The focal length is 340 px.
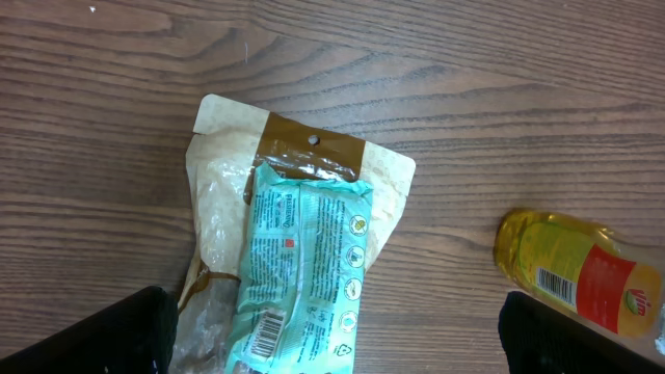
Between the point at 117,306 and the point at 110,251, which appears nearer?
the point at 117,306

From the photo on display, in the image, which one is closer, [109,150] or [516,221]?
[109,150]

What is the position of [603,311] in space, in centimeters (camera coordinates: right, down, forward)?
(16.4, 7.5, 20.3)

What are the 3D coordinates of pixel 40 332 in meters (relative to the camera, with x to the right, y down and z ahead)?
(-0.196, 0.097, 0.224)

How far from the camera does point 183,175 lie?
0.736 feet

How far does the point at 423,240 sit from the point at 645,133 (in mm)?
214

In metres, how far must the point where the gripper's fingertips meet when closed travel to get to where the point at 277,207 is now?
0.111

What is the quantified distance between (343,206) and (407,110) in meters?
0.090

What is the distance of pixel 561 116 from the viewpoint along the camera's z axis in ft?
0.874

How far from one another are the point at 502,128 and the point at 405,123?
0.259 ft

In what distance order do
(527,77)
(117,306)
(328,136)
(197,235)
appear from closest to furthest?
1. (117,306)
2. (197,235)
3. (328,136)
4. (527,77)

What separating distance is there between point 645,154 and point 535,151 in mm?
107

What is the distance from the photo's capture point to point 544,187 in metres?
0.273

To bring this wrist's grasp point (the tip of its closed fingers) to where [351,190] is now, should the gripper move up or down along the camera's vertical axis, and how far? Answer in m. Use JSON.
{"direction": "up", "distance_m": 0.032}

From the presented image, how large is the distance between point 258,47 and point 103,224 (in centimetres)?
15.5

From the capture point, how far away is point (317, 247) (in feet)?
0.658

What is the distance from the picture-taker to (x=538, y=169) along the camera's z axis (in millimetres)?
270

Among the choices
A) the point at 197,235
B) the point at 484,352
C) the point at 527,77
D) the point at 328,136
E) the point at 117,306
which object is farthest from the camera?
the point at 484,352

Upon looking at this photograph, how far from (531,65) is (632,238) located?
0.599ft

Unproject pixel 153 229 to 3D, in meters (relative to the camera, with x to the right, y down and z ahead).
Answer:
(-0.121, 0.028, 0.226)

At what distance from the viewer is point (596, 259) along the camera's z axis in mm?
207

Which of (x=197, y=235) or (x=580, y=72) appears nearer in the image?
(x=197, y=235)

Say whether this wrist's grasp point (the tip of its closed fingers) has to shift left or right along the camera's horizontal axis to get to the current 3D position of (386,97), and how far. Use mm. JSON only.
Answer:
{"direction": "right", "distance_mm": 38}

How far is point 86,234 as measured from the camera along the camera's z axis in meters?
0.220

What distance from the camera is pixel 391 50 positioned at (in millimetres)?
236

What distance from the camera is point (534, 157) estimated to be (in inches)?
10.53

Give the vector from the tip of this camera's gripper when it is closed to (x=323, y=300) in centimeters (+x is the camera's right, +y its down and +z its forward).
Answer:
(-0.5, 3.2, 10.3)
